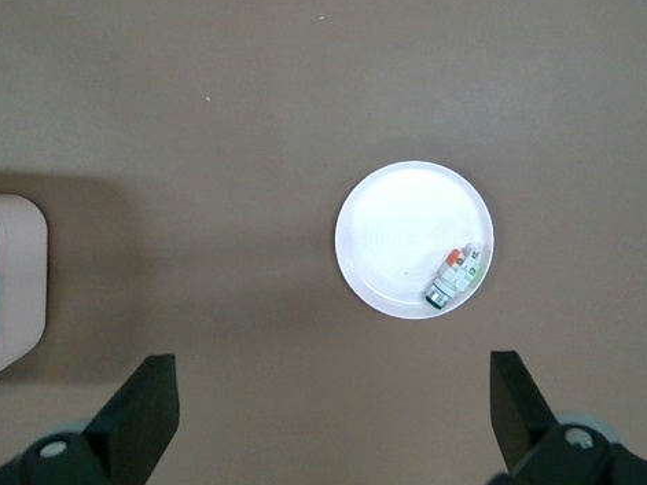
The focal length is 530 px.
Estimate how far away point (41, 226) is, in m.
0.630
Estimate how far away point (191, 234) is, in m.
0.642
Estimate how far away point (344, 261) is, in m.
0.625
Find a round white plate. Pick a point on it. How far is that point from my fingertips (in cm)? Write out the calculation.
Where the fingertips would meet: at (333, 363), depth ≈ 16.4 cm
Round white plate: at (412, 212), depth ≈ 63.1 cm
Ahead = object depth − fingertip depth = 63.1 − 16.4 = 46.7 cm
Right of the fingertips ≈ 6.3 cm
Down from the fingertips ≈ -0.9 cm
Distance = √(ahead² + right² + down²) = √(46.7² + 6.3² + (-0.9)²) = 47.1 cm
